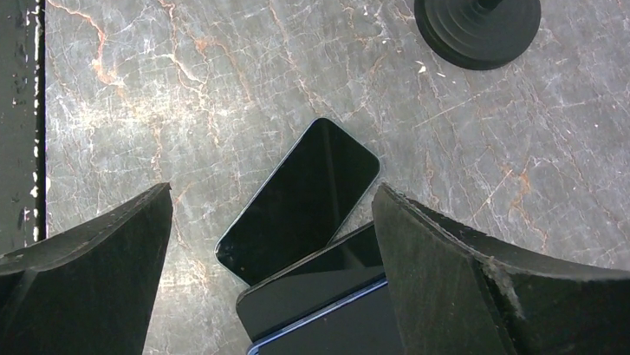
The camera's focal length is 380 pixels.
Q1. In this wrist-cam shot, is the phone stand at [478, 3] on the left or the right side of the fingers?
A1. right

